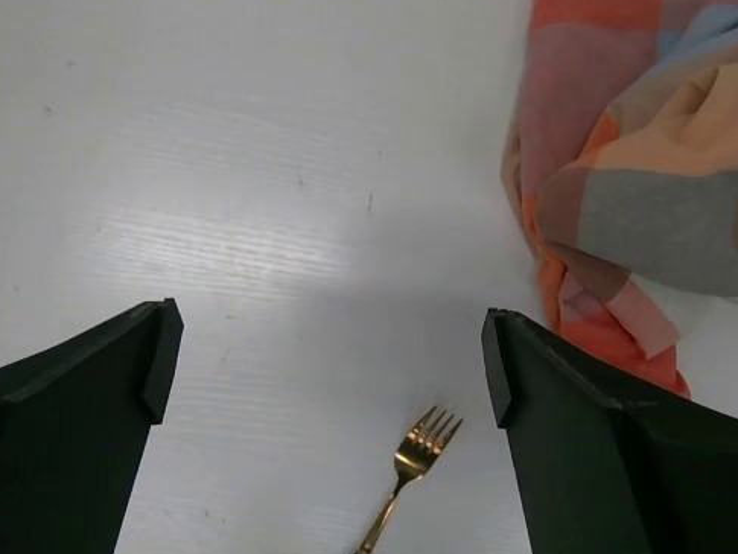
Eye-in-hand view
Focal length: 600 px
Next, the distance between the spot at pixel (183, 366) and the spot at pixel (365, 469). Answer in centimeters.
~13.1 centimeters.
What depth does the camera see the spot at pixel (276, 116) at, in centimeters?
~37.0 centimeters.
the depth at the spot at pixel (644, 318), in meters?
~0.340 meters.
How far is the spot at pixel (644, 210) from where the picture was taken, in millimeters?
~292 millimeters.
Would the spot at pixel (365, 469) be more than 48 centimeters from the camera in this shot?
No.
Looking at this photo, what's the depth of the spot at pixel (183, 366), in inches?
~14.7 inches.
